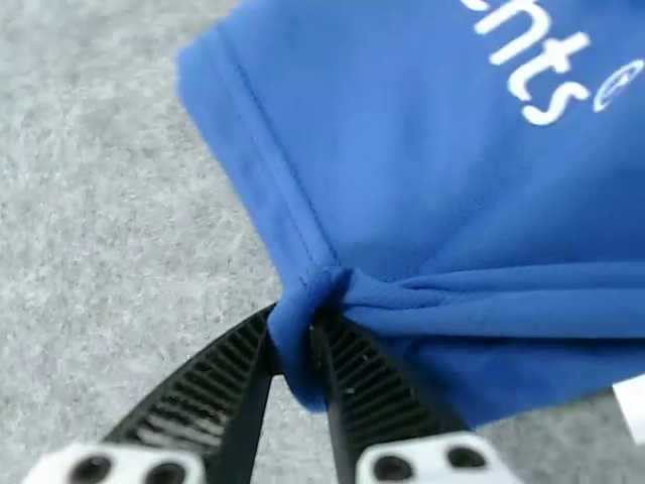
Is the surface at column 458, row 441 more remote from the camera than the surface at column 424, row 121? No
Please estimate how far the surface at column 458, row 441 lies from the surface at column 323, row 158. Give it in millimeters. 78 mm
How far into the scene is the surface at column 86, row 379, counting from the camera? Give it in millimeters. 183 mm
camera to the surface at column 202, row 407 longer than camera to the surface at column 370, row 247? No
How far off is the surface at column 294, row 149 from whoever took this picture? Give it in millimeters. 129 mm
